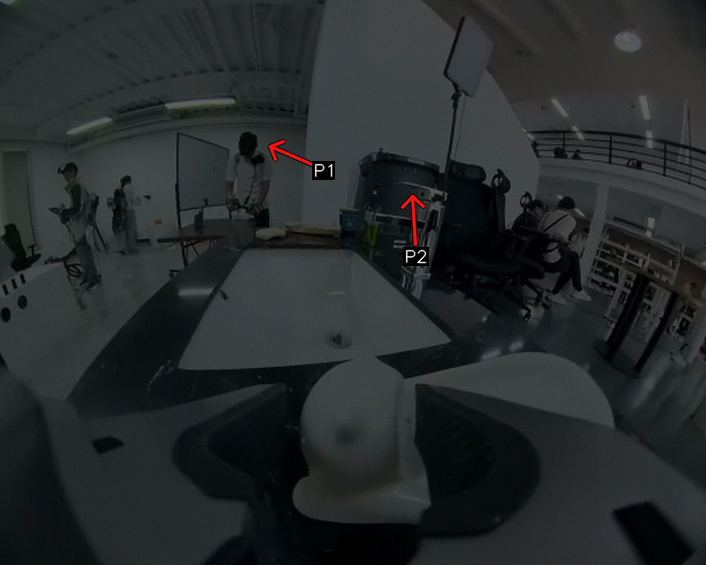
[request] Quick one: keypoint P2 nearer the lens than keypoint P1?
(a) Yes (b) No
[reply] (a) Yes
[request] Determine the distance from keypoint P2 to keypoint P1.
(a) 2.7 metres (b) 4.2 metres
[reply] (b) 4.2 metres
